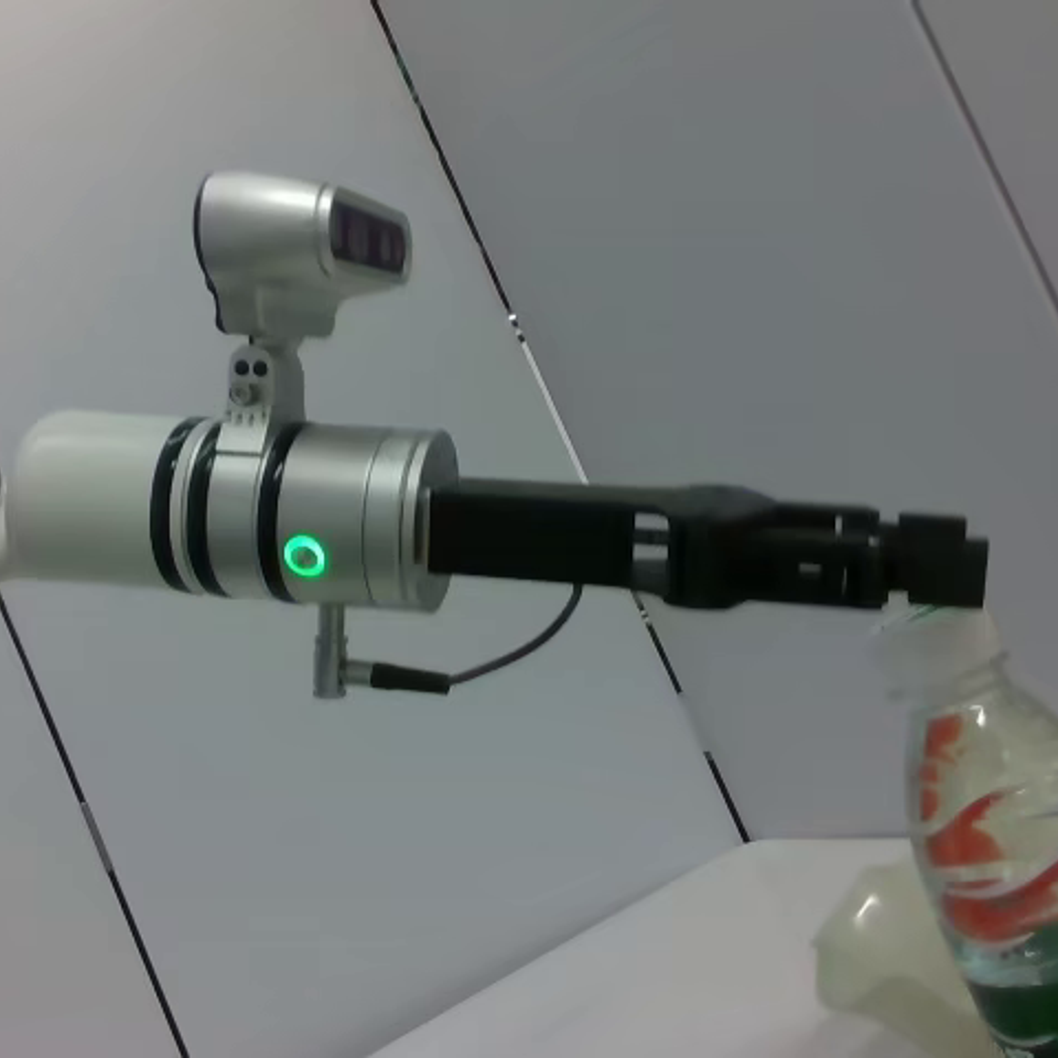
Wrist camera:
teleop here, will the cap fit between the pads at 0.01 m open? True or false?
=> False
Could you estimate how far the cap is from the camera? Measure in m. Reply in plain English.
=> It's 0.356 m away.
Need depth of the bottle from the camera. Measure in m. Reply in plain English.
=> Somewhere near 0.348 m.
